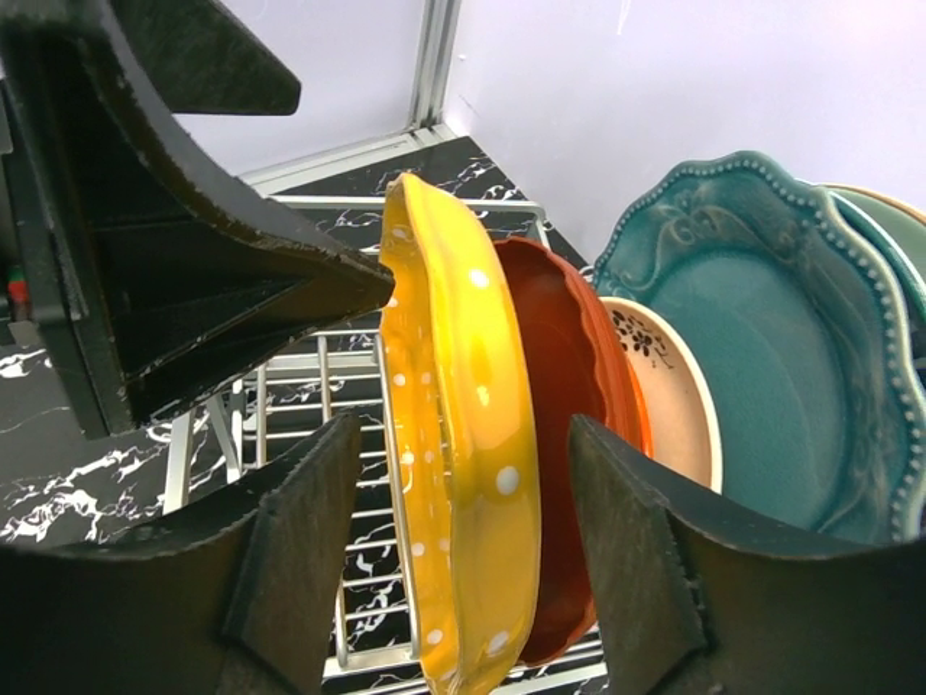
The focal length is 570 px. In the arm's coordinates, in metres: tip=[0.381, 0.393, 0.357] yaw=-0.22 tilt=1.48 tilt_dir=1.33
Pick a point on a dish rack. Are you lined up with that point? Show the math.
Dish rack: at (342, 348)
Spot straight below the gripper: (462, 427)
Offset right in the image ≈ -0.050 m
Offset up in the image ≈ 0.250 m
Image right, in the arm's axes = (cos(yaw), sin(yaw)) = (cos(-0.22), sin(-0.22)) = (0.976, -0.218)
Image up, in the arm's axes = (-sin(yaw), cos(yaw)) = (0.218, 0.976)
Move = offset right * image right + offset up * image up = -0.050 * (0.976, -0.218) + 0.250 * (0.218, 0.976) = (0.006, 0.255) m
Goal = tip + move = (0.381, 0.393) + (0.006, 0.255) = (0.387, 0.648) m
Length of the move = sqrt(0.006^2 + 0.255^2) = 0.255 m
Lined up (within 0.02 m)? 0.255 >= 0.02, so no
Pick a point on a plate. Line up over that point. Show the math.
Plate: at (786, 304)
Spot straight below the gripper: (462, 427)
Offset right in the image ≈ 0.122 m
Offset up in the image ≈ 0.063 m
Image right, in the arm's axes = (cos(yaw), sin(yaw)) = (cos(-0.22), sin(-0.22)) = (0.976, -0.218)
Image up, in the arm's axes = (-sin(yaw), cos(yaw)) = (0.218, 0.976)
Move = offset right * image right + offset up * image up = 0.122 * (0.976, -0.218) + 0.063 * (0.218, 0.976) = (0.133, 0.035) m
Goal = tip + move = (0.381, 0.393) + (0.133, 0.035) = (0.514, 0.428) m
Length of the move = sqrt(0.133^2 + 0.035^2) = 0.138 m
Lined up to begin with (within 0.02 m)? 0.138 >= 0.02, so no
